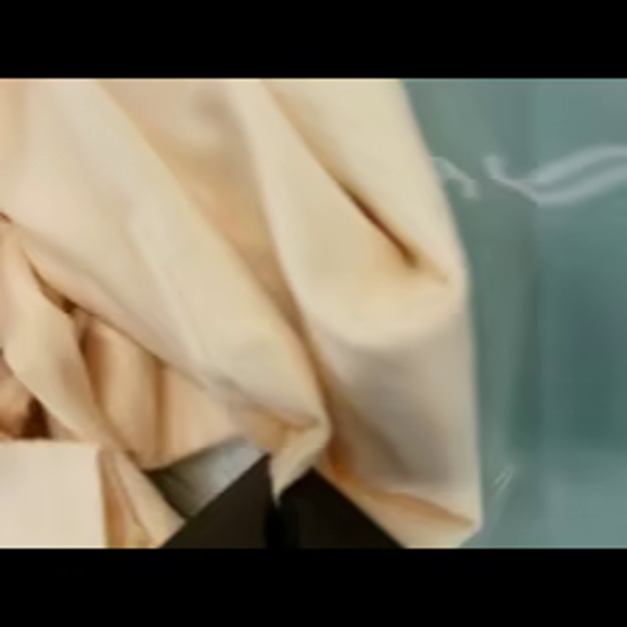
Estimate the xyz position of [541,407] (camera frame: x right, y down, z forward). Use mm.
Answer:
(60, 13, 143)

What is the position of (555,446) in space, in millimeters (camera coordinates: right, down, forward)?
(64, 22, 144)

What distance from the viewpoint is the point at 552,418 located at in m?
0.142

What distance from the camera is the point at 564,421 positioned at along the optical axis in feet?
0.462

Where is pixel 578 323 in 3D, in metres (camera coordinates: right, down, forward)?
(0.062, -0.005, 0.131)

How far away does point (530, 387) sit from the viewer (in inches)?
5.62

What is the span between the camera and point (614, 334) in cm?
12.7

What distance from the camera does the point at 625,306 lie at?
0.123 m

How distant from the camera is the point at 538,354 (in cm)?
13.8

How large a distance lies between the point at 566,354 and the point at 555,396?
0.41 inches

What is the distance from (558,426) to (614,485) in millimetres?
16

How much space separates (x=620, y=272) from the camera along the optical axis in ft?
0.399

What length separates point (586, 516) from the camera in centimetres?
14.6

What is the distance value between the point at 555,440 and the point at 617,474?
0.044 ft

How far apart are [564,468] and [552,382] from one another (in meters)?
0.021

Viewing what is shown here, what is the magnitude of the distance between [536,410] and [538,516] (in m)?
0.028

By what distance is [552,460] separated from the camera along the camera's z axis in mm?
146
